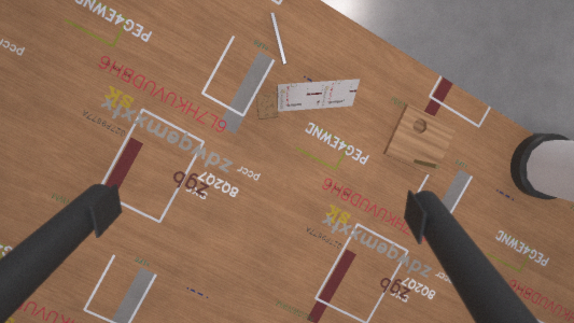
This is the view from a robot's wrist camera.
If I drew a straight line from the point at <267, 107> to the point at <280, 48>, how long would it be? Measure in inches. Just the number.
4
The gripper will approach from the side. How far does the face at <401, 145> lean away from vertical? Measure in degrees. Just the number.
90
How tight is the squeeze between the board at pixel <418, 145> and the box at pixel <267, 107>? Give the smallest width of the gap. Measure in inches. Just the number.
6
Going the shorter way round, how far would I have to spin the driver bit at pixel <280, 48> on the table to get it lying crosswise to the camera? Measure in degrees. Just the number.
76
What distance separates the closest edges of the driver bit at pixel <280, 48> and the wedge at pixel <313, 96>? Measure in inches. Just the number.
1
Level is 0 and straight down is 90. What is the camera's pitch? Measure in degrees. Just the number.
82
